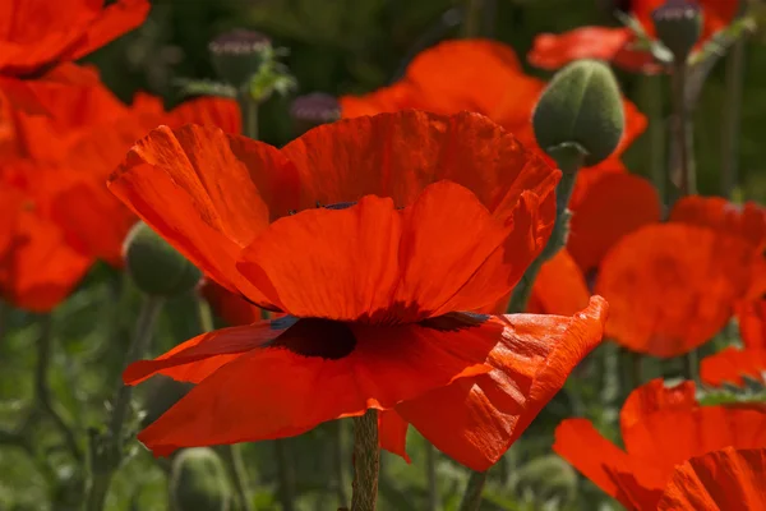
Give me the depth of the wilting petal at (322, 378). Measure in inches. 19.7
How far is point (317, 254) from me, looking through this camera? Measure in inches. 19.6
For this image, determine the depth of point (203, 360). Measure in inches. 20.6
Tell me the distance from the viewpoint to point (730, 240). Measure in inches. 29.8
How far does the camera sit from the large red poppy at (359, 280)? Measure in inches. 19.9
How much farther from the camera is the poppy seed pod at (581, 111) than point (368, 376)? Measure in inches. 5.0
Report the point-to-point distance between the poppy seed pod at (581, 111) and the wilting petal at (322, 378). Measure in inches. 6.4
